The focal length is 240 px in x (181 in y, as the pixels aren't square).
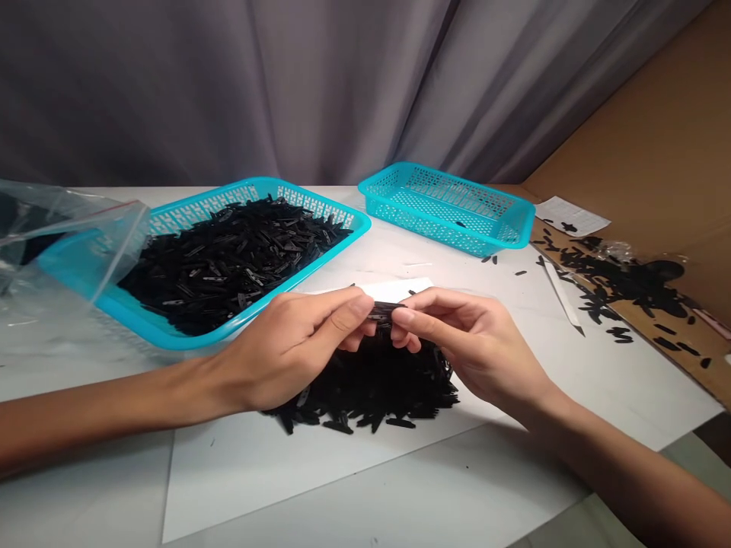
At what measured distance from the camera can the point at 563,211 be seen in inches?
20.69

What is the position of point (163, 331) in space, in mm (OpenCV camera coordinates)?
(-154, 58, 177)

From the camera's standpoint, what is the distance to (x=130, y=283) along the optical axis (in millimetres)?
230

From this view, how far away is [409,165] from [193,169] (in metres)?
0.392

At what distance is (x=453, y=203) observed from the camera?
48.7cm

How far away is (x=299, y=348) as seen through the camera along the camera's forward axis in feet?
0.426

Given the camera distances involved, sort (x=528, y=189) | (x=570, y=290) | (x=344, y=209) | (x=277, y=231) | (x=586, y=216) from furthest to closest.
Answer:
(x=528, y=189) > (x=586, y=216) > (x=570, y=290) > (x=344, y=209) > (x=277, y=231)

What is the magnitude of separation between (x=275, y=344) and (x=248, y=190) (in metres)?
0.316

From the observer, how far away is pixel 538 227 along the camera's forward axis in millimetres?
479

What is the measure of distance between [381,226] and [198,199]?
0.261m

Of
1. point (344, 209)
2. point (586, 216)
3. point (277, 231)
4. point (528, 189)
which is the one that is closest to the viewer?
point (277, 231)

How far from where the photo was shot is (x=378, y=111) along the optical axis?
34.8 cm

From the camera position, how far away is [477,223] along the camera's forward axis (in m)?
0.465

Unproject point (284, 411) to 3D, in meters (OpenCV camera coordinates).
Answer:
(-0.069, 0.156, 0.205)

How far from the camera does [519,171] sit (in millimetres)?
579

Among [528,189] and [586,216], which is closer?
[586,216]

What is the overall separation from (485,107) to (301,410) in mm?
605

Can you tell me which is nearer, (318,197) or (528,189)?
(318,197)

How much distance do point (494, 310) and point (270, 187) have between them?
361 millimetres

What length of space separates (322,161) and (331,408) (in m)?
0.511

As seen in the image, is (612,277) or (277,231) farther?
(612,277)

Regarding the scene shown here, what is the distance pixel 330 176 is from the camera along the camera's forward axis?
1.557 feet

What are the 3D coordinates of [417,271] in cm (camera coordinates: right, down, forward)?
(7.6, -0.4, 34.9)
